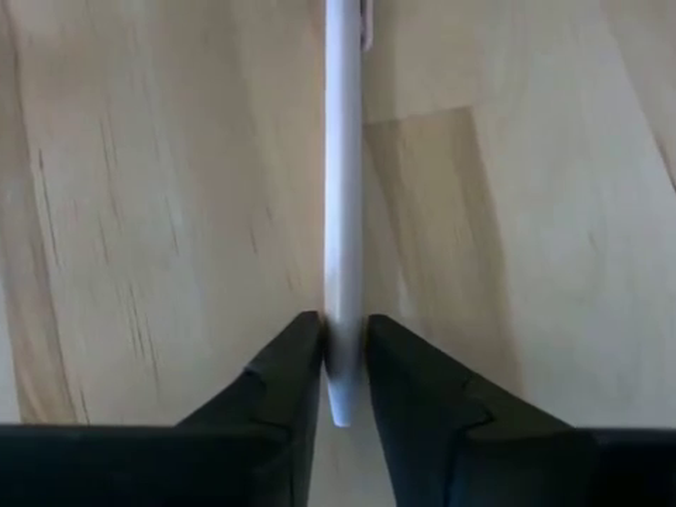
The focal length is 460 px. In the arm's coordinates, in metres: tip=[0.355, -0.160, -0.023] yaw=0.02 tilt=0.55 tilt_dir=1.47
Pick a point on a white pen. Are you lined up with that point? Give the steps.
White pen: at (344, 211)
Going straight down, the gripper lands at: (351, 337)
Offset right in the image ≈ -0.003 m
Offset up in the image ≈ 0.027 m
Image right, in the arm's axes = (cos(yaw), sin(yaw)) = (cos(0.02), sin(0.02)) = (1.000, 0.020)
Image up, in the arm's axes = (-sin(yaw), cos(yaw)) = (-0.020, 1.000)
Move = offset right × image right + offset up × image up = -0.003 × (1.000, 0.020) + 0.027 × (-0.020, 1.000) = (-0.004, 0.027) m
Target = tip + move = (0.355, -0.160) + (-0.004, 0.027) = (0.351, -0.133) m
Distance to move = √((-0.004)² + 0.027²) = 0.027 m
Lined up (within 0.02 m)? 0.027 ≥ 0.02, so no
